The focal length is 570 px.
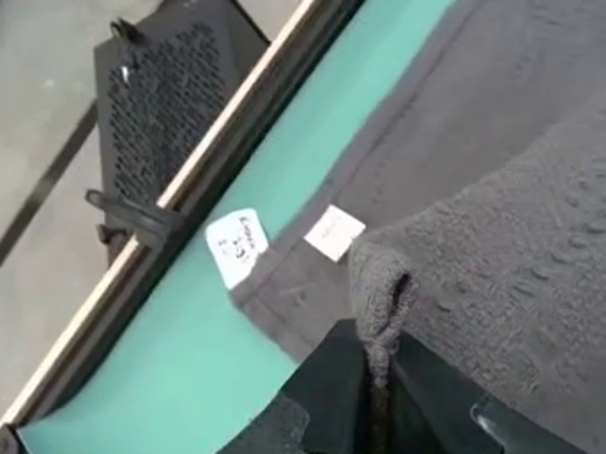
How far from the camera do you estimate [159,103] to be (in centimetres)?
77.0

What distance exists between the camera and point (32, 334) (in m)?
1.54

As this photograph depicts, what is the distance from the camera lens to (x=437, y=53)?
319mm

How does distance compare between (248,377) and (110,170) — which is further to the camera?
(110,170)

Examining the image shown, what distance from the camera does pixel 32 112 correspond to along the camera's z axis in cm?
184.1

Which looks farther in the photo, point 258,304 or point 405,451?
point 258,304

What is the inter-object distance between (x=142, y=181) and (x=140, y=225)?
403mm

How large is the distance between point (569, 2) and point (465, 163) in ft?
0.32

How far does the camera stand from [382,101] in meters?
0.33

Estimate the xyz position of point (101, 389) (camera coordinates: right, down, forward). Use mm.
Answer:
(-126, 102, 354)

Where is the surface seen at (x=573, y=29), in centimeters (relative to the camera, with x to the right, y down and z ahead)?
(13.4, -9.8, 28.4)

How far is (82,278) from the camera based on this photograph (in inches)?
60.18

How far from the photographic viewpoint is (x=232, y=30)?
0.78 m

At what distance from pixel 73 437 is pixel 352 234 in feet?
0.70

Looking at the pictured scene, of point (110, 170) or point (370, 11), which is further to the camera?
point (110, 170)

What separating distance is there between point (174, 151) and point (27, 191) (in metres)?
1.21

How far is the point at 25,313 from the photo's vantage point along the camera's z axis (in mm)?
1582

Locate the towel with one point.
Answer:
(382, 288)
